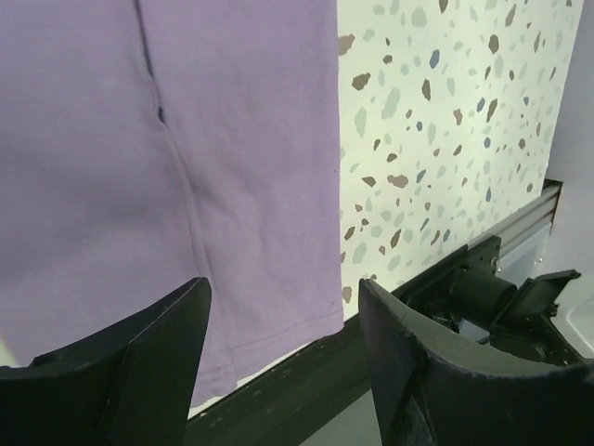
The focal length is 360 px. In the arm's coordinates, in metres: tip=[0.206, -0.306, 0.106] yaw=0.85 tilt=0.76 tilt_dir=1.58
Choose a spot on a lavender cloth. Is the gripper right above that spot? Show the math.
Lavender cloth: at (124, 204)
Where the gripper would land: (195, 218)
Error right in the image ≈ -0.038 m
Error up in the image ≈ 0.016 m
Image right, in the arm's axes = (cos(yaw), sin(yaw)) = (cos(0.85), sin(0.85)) = (0.660, 0.751)
Image up, in the arm's axes = (-sin(yaw), cos(yaw)) = (-0.751, 0.660)
Move = error right × image right + error up × image up = -0.038 × (0.660, 0.751) + 0.016 × (-0.751, 0.660) = (-0.037, -0.018) m
Goal = tip + move = (0.206, -0.306) + (-0.037, -0.018) = (0.169, -0.324) m
Distance to move = √((-0.037)² + (-0.018)²) = 0.041 m
Lined up (within 0.02 m)? 0.041 ≥ 0.02, so no
